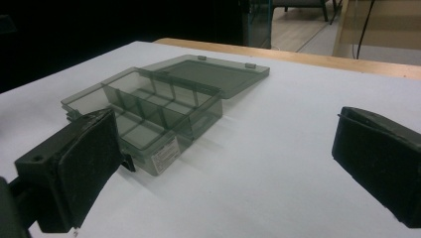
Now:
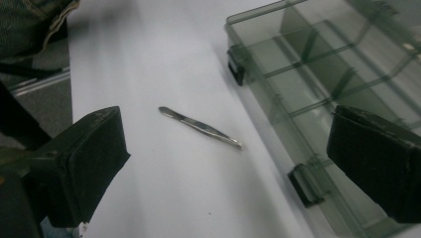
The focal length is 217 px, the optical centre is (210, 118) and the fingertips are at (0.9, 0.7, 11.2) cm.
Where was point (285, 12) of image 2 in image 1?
[104, 90]
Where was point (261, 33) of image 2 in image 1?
[95, 105]
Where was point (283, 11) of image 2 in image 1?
[102, 89]
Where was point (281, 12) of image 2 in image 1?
[102, 90]
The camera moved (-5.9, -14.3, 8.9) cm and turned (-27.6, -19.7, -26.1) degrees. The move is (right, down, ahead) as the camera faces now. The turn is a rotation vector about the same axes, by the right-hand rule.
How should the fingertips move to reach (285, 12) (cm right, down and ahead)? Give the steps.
In image 1: (104, 90)
Lens distortion: small
Without the rotation = (104, 90) rotated by (27.6, 19.7, 26.1) degrees = (222, -59)
Disparity in y = -59 − 12 = -71 px
Pixels from centre = -59 − 118 = -177 px
Depth = (focal length × move down − pixels from centre × move ahead) ÷ disparity = (217 × (-14.3) − (-177) × 8.9) ÷ (-71) = (-3103.1 − (-1575.3)) ÷ (-71) = -1527.8 ÷ (-71) = 21.5 cm
Right of the camera ≈ 7.5 cm
Down from the camera ≈ -10.6 cm
Offset = (right, down, depth) − fingertips = (7.5, -10.6, 21.5) − (0.9, 0.7, 11.2) = (6.6, -11.3, 10.3) cm
Would closing now pinch that exact spot? no
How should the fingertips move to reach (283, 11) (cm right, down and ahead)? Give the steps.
In image 1: (102, 89)
Lens distortion: small
Without the rotation = (102, 89) rotated by (27.6, 19.7, 26.1) degrees = (220, -61)
Disparity in y = -61 − 11 = -72 px
Pixels from centre = -61 − 118 = -179 px
Depth = (focal length × move down − pixels from centre × move ahead) ÷ disparity = (217 × (-14.3) − (-179) × 8.9) ÷ (-72) = (-3103.1 − (-1593.1)) ÷ (-72) = -1510 ÷ (-72) = 21.0 cm
Right of the camera ≈ 7.2 cm
Down from the camera ≈ -10.5 cm
Offset = (right, down, depth) − fingertips = (7.2, -10.5, 21.0) − (0.9, 0.7, 11.2) = (6.3, -11.2, 9.8) cm
Would closing now pinch that exact spot? no
